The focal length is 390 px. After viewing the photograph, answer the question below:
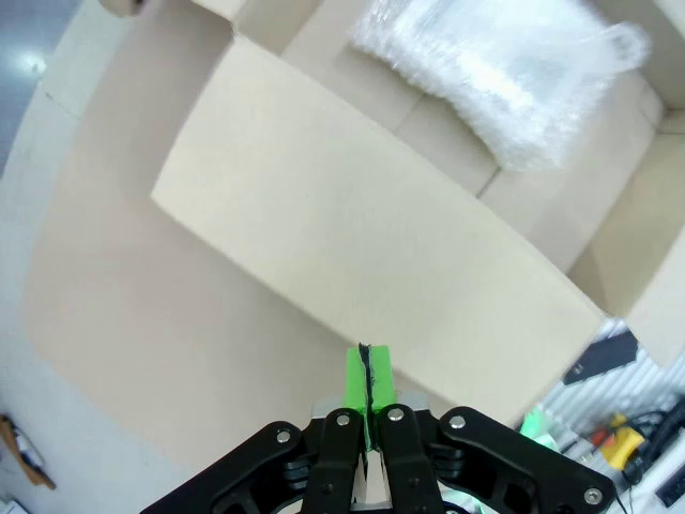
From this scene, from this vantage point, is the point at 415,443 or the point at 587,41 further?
the point at 587,41

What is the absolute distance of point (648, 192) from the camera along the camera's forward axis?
0.282 m

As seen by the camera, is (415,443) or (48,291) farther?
(48,291)

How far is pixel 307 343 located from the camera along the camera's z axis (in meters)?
0.379

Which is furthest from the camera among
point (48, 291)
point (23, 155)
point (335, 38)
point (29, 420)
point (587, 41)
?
point (29, 420)

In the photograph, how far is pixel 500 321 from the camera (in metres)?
0.258

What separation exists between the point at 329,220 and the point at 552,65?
0.680ft

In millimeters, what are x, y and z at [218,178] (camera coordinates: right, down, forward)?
(-80, -54, 241)

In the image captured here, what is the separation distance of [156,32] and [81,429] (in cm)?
191.4

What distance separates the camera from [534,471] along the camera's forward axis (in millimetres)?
76

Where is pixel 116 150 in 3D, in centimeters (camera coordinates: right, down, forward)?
(-22.8, -11.2, 33.5)

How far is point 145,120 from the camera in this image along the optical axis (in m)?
0.327

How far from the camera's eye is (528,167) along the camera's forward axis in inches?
11.25

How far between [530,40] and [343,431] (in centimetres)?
28.7

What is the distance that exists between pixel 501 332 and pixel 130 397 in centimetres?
42.6

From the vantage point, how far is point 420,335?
0.860ft

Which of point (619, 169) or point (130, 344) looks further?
point (130, 344)

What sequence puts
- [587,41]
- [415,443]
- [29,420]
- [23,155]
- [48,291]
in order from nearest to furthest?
1. [415,443]
2. [587,41]
3. [48,291]
4. [23,155]
5. [29,420]

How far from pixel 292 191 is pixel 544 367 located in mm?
229

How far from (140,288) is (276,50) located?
0.273m

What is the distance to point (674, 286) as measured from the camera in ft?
0.788

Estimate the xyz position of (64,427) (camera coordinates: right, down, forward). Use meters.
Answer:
(-1.408, 0.846, 1.485)

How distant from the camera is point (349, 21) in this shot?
0.976ft
